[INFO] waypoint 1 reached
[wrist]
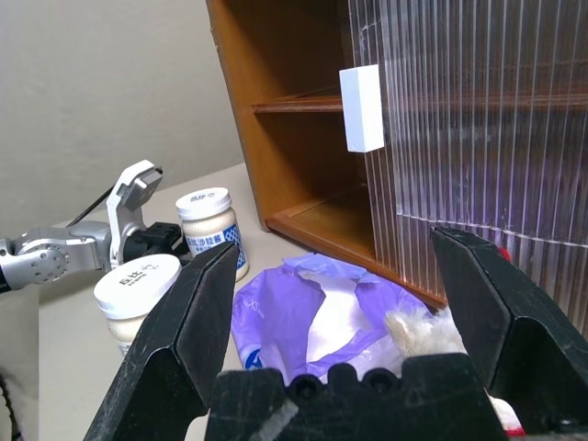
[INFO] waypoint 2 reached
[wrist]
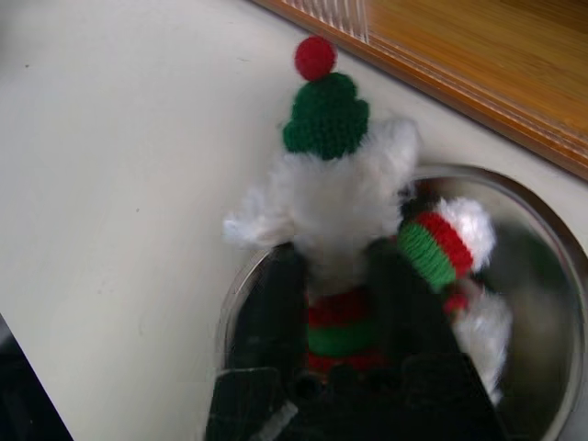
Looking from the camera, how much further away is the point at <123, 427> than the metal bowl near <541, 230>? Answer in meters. 0.04 m
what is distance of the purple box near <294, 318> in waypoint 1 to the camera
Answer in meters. 0.19 m
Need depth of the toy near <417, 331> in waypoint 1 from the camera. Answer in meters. 0.15 m
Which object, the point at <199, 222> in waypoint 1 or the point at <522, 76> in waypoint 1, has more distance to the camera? the point at <199, 222> in waypoint 1
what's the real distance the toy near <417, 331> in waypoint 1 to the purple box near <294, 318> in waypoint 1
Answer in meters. 0.07 m
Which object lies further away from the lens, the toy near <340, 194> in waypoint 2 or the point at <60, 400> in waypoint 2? the point at <60, 400> in waypoint 2
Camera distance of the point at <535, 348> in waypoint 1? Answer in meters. 0.07 m
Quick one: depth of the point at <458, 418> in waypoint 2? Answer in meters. 0.06 m
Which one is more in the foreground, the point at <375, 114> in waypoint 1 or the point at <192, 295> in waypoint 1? the point at <192, 295> in waypoint 1
